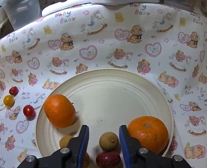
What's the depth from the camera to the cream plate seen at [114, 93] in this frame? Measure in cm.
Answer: 20.0cm
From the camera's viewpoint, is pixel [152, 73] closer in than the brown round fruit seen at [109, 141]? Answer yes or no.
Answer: No
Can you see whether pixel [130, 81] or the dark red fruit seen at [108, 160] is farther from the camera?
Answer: Pixel [130, 81]
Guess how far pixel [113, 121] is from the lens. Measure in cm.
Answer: 16.1cm
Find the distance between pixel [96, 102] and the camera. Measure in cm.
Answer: 19.2cm
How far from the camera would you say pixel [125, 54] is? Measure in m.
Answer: 0.230m
